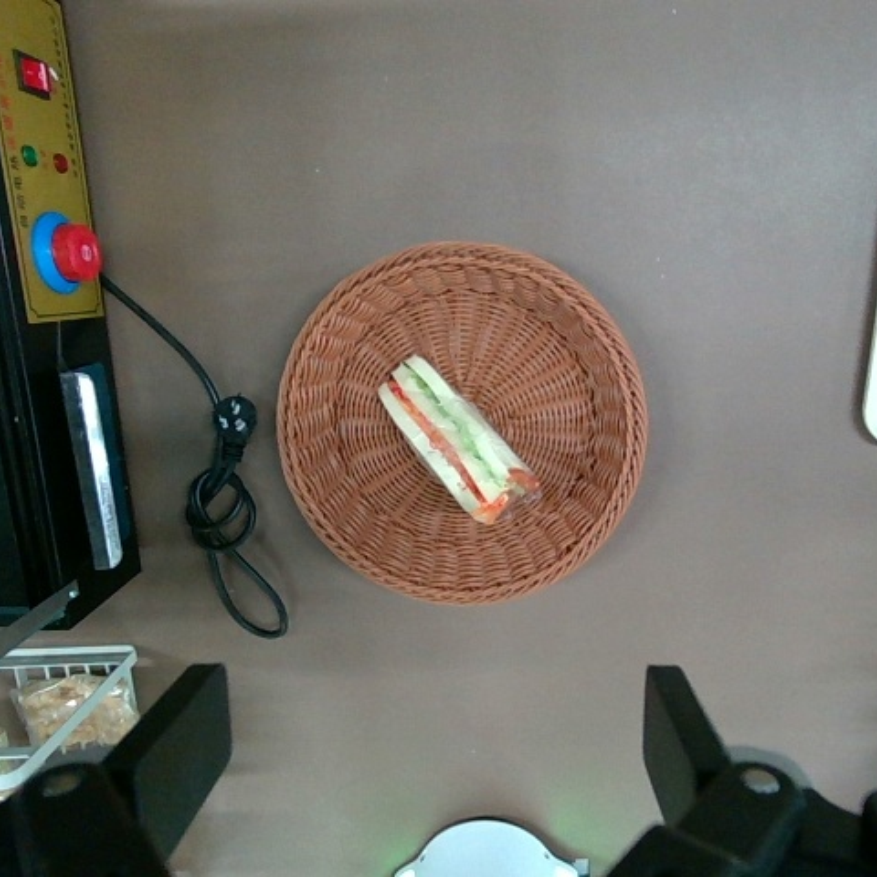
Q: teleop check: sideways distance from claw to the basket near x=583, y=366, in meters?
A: 0.086 m right
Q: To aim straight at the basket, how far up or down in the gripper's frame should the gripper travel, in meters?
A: 0.049 m up
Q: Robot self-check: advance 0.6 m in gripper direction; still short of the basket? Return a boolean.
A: false
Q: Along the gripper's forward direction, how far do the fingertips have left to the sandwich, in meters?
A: 0.360 m
